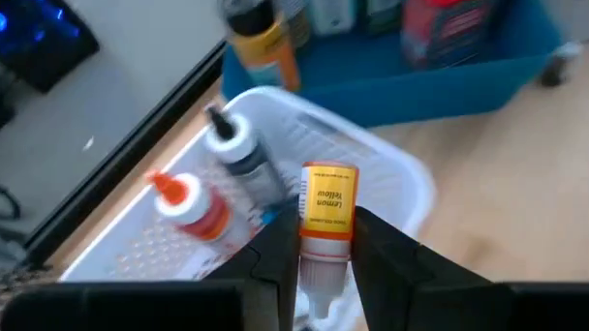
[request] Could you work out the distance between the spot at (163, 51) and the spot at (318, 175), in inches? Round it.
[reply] 79 inches.
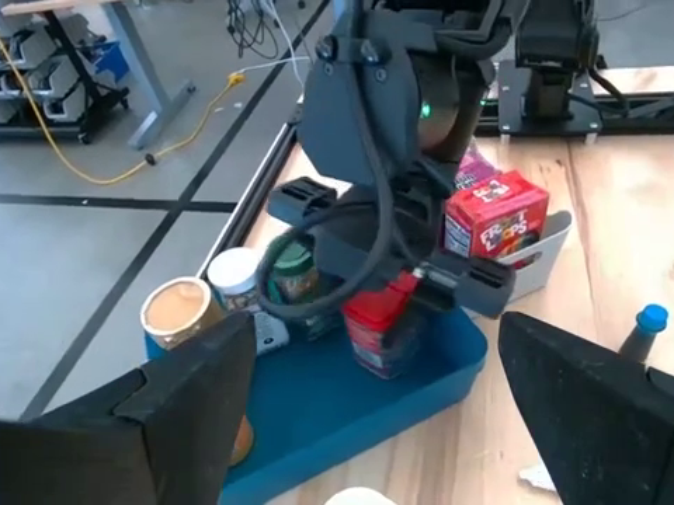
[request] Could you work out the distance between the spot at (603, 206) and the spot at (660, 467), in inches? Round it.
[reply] 21 inches.
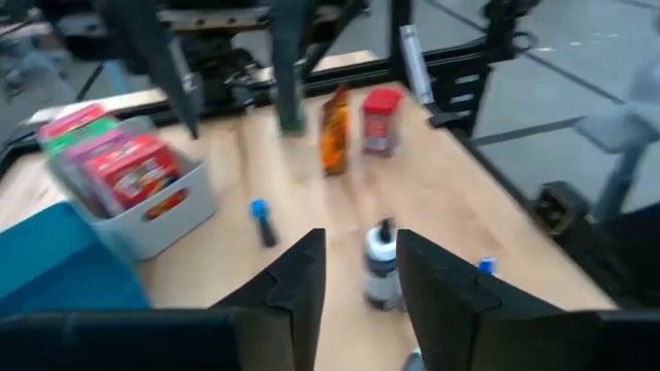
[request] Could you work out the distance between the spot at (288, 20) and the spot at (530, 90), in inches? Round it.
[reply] 104 inches.
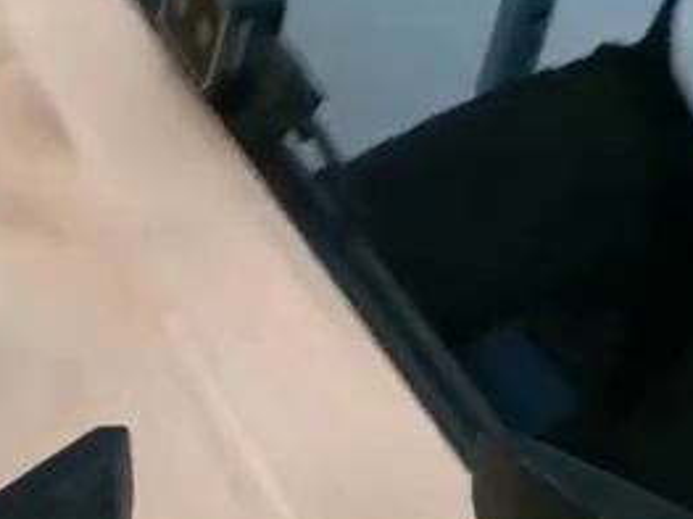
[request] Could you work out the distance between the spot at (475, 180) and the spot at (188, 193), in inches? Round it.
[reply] 15 inches.
